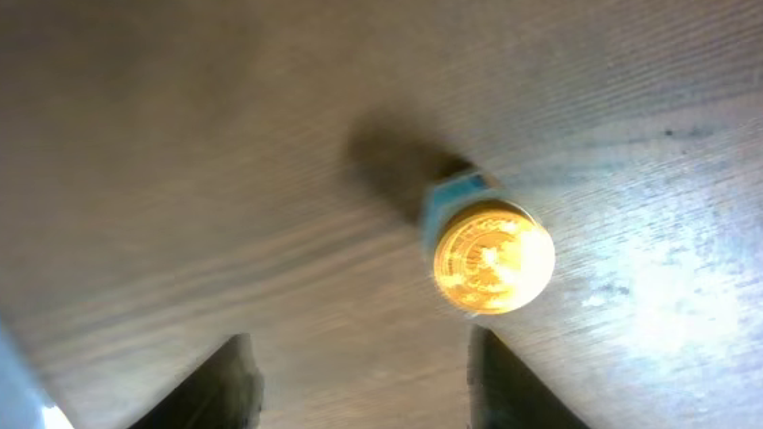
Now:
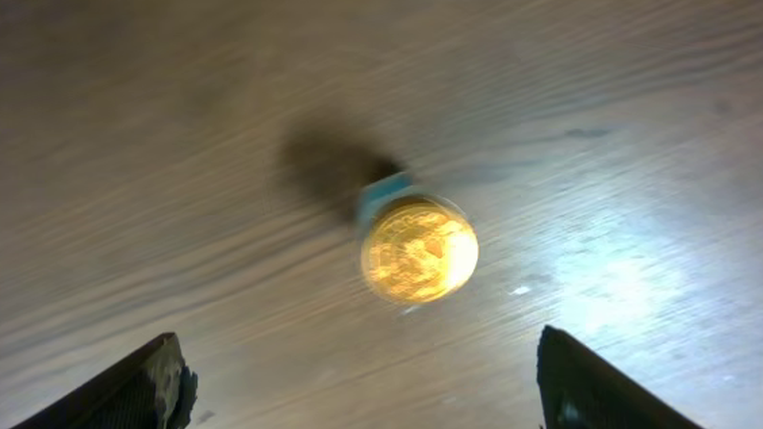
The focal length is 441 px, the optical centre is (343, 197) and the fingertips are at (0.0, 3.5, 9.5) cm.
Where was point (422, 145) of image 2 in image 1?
[497, 144]
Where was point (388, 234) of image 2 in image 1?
[459, 241]
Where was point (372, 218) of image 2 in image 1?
[441, 221]
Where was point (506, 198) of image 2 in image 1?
[587, 203]
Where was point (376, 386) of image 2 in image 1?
[433, 389]
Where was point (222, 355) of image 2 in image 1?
[278, 349]
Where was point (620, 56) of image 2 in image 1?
[733, 48]
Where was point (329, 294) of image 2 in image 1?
[393, 294]
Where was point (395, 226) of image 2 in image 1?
[467, 233]
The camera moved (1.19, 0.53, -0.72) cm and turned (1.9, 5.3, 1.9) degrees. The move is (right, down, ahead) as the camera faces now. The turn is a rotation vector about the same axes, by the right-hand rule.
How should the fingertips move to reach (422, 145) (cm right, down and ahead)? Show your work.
Match in image 1: (497, 144)
Lens distortion: small
With the camera's turn undone = (497, 144) rotated by (-1.9, -5.3, -1.9) degrees = (451, 156)
Disparity in x = 451 - 422 = 29 px
Pixels from centre = 451 - 343 = 108 px
Depth = (focal length * move right - pixels from centre * move ahead) / disparity = (441 * 1.19 - 108 * (-0.72)) / 29 = (524.79 - (-77.76)) / 29 = 602.55 / 29 = 20.8 cm
Right of the camera = (x - centre x) * depth / focal length = (422 - 343) * 20.8 / 441 = 3.7 cm
Down from the camera = (y - centre y) * depth / focal length = (145 - 197) * 20.8 / 441 = -2.5 cm
From the fingertips = (right, down, depth) - fingertips = (3.7, -2.5, 20.8) - (0.0, 3.5, 9.5) = (3.7, -6.0, 11.3) cm
Between the fingers? no
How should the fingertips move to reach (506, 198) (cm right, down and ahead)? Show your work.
Match in image 1: (587, 203)
Lens distortion: small
With the camera's turn undone = (587, 203) rotated by (-1.9, -5.3, -1.9) degrees = (537, 210)
Disparity in x = 537 - 506 = 31 px
Pixels from centre = 537 - 343 = 194 px
Depth = (focal length * move right - pixels from centre * move ahead) / disparity = (441 * 1.19 - 194 * (-0.72)) / 31 = (524.79 - (-139.68)) / 31 = 664.47 / 31 = 21.4 cm
Right of the camera = (x - centre x) * depth / focal length = (506 - 343) * 21.4 / 441 = 7.9 cm
Down from the camera = (y - centre y) * depth / focal length = (198 - 197) * 21.4 / 441 = 0.0 cm
From the fingertips = (right, down, depth) - fingertips = (7.9, 0.0, 21.4) - (0.0, 3.5, 9.5) = (7.9, -3.5, 11.9) cm
Between the fingers? no
